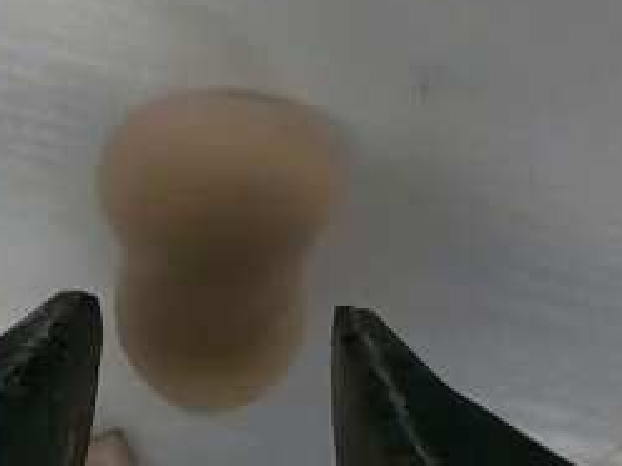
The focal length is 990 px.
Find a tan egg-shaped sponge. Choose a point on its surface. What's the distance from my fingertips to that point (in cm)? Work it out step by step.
Where the fingertips would meet: pixel (208, 324), depth ≈ 14.9 cm
Tan egg-shaped sponge: pixel (216, 181), depth ≈ 15.3 cm
Ahead = object depth - fingertip depth = 15.3 - 14.9 = 0.4 cm
Right of the fingertips ≈ 0.1 cm
Down from the fingertips ≈ -2.2 cm
Distance = √(ahead² + right² + down²) = √(0.4² + 0.1² + (-2.2)²) = 2.2 cm
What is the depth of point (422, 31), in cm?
17.5
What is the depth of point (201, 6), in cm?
17.4
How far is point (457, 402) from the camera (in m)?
0.103
